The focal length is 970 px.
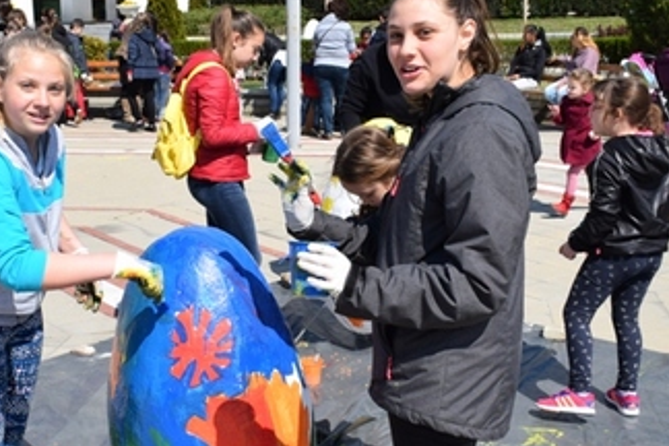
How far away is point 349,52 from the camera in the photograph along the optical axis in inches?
578

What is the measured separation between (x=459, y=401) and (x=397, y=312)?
30 cm

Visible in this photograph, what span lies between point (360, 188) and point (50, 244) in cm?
141

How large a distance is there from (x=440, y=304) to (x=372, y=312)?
16 cm

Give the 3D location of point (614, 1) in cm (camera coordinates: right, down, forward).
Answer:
(906, -719, 3309)

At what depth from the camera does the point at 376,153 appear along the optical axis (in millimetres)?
3941

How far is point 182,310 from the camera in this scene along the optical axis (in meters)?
2.91

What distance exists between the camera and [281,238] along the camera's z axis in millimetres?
8477

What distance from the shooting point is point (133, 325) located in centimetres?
303

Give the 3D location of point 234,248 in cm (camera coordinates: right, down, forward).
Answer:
(-32, 8, 313)

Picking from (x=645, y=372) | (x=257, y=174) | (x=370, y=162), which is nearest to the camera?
(x=370, y=162)

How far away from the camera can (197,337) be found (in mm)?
2891

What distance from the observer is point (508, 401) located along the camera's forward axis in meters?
2.52

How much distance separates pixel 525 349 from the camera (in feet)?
17.8

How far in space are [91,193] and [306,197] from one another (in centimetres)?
793

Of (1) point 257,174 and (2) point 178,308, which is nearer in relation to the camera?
(2) point 178,308

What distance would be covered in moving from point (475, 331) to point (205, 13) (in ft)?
103

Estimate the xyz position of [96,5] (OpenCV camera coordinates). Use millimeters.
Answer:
(-9953, -9081, 40462)

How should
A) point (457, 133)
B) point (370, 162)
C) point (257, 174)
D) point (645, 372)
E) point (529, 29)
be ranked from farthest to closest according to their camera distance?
point (529, 29)
point (257, 174)
point (645, 372)
point (370, 162)
point (457, 133)

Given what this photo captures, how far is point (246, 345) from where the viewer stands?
2.94 meters

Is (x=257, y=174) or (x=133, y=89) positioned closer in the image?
(x=257, y=174)

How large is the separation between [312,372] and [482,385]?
266 centimetres

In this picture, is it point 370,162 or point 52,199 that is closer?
point 52,199
